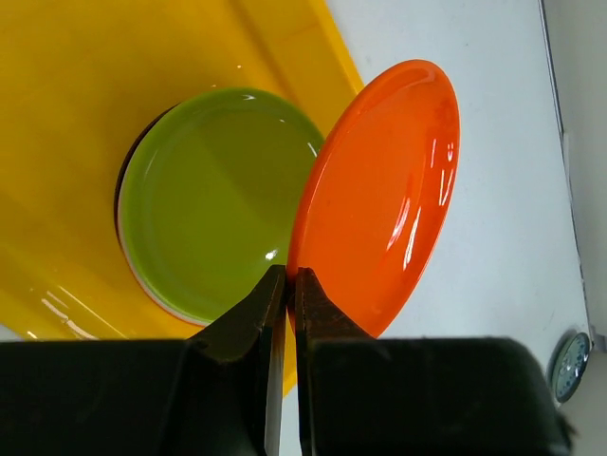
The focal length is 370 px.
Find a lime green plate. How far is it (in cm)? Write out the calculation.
Location: (213, 199)
Edges: (175, 315), (245, 88)
Span in the image = sqrt((245 - 175)^2 + (315 - 88)^2) = 238 px
Real span: about 14.2 cm
Distance from the camera = focal length * real span / span in the image = 370 * 14.2 / 238 = 22.1 cm
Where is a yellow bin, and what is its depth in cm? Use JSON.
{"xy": [85, 95], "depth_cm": 21.7}
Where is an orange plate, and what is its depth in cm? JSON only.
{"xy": [380, 199], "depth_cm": 18.9}
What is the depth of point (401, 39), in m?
0.350
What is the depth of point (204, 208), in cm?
22.3
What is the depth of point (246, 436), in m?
0.067
